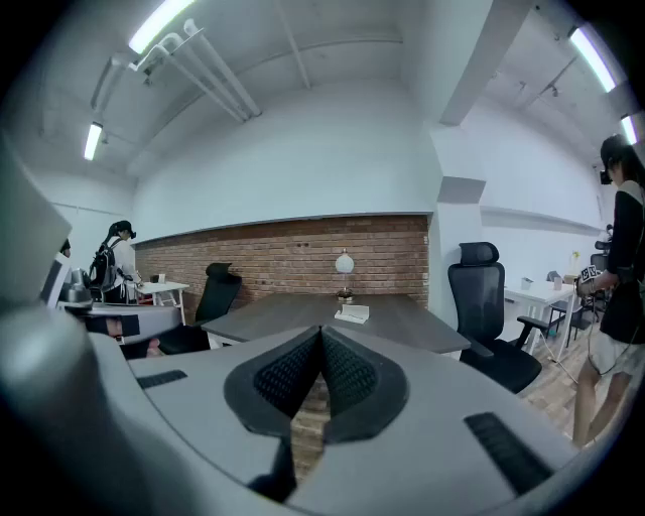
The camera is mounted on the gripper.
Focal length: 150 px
Seen from the camera, of the point at x=240, y=301 and the point at x=314, y=205 the further one is the point at x=240, y=301.
Checking the point at x=443, y=244 against the point at x=284, y=148, the farther from the camera turns out to be the point at x=284, y=148.
From the viewpoint of this photo, the point at x=265, y=208 is 1.28m away.
By my estimate, the point at x=255, y=299 is 1.47m from the camera.
The point at x=288, y=135 lies at roughly 1.23m from the camera.
The vector from the point at x=240, y=301 to the point at x=288, y=135 has a length of 1.78m.
The straight-line distance between the point at x=255, y=299 and the point at x=284, y=148 is 1.52m.
